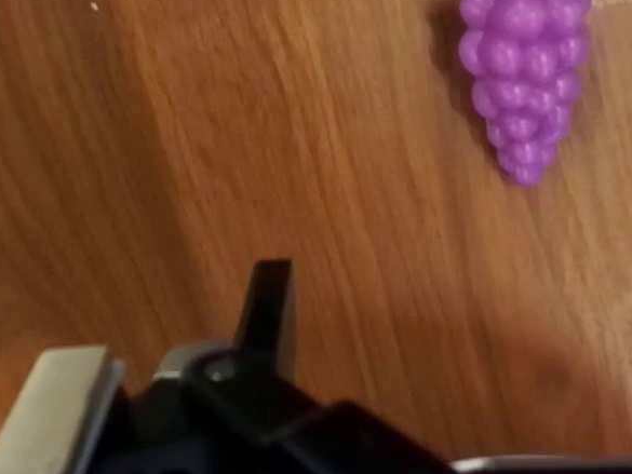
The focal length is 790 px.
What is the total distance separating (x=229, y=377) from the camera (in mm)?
114

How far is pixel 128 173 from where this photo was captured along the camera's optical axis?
0.940ft

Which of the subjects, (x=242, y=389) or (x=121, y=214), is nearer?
(x=242, y=389)

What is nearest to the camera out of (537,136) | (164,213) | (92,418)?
(92,418)

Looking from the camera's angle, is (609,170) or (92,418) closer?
(92,418)

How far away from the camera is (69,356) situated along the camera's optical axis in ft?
0.386

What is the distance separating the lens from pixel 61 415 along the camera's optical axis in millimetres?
105

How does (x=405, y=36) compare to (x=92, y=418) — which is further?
(x=405, y=36)

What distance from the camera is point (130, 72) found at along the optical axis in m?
0.278

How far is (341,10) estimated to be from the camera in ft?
0.884

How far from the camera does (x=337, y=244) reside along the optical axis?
0.288 metres

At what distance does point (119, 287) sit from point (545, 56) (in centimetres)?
17.0

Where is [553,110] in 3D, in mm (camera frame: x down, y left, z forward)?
(-40, -76, 247)

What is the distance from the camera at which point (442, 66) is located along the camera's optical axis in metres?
0.272

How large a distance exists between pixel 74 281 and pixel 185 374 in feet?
0.637

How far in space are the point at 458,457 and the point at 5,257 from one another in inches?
7.21

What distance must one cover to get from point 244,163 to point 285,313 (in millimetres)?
153

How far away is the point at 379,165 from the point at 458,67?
44 mm

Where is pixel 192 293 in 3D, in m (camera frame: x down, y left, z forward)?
(0.020, 0.045, 0.295)

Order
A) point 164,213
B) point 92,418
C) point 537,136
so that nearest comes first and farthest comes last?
1. point 92,418
2. point 537,136
3. point 164,213

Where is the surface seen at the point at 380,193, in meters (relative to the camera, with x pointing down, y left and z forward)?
(-0.016, -0.023, 0.283)

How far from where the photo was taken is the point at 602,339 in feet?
0.954

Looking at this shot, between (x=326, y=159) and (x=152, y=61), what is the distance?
6.9 centimetres
